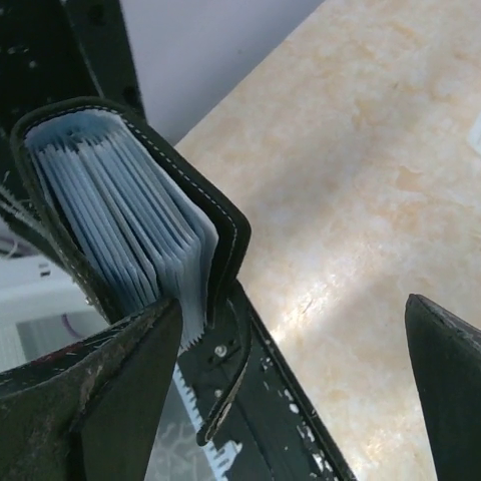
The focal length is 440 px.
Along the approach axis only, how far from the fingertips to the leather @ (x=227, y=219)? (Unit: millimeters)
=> About 12 mm.
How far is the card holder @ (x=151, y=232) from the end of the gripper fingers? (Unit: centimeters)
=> The card holder @ (x=151, y=232) is 5.3 cm away.
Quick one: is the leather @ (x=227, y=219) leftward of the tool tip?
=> Yes
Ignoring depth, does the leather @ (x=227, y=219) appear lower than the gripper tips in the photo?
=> No.
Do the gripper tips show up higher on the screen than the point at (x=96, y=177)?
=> No.
